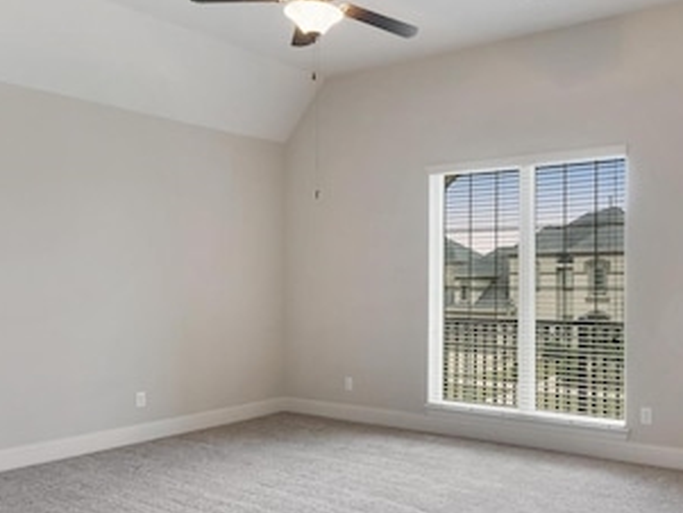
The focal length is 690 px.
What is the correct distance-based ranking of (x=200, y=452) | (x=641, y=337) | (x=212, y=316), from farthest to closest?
1. (x=212, y=316)
2. (x=200, y=452)
3. (x=641, y=337)

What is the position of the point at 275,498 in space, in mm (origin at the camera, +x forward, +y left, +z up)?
(4298, 378, -1475)

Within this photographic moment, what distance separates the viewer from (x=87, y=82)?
5.71 meters

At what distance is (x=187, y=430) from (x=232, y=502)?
7.15 ft

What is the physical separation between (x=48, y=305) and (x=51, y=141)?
3.99ft

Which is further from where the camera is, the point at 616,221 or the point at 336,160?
the point at 336,160

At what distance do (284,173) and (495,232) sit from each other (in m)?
2.46

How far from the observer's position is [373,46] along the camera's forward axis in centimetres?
588

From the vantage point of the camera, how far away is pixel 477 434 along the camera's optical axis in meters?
5.59

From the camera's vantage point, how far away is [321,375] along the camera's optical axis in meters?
6.83

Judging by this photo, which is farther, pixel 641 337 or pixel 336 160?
pixel 336 160

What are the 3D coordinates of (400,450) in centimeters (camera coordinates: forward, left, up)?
(532, -47, -151)

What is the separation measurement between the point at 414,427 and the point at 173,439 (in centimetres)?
201

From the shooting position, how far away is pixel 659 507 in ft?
12.2

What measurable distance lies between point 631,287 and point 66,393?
4.31 metres

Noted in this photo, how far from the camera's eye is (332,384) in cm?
673

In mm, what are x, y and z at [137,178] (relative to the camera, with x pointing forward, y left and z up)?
(6121, 1633, 637)

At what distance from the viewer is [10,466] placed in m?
5.29

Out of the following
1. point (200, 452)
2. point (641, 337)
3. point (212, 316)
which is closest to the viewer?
point (641, 337)

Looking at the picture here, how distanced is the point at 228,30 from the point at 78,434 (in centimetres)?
333

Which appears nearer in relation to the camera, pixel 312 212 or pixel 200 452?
pixel 200 452

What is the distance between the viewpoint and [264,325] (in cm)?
702

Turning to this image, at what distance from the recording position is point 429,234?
19.8 ft
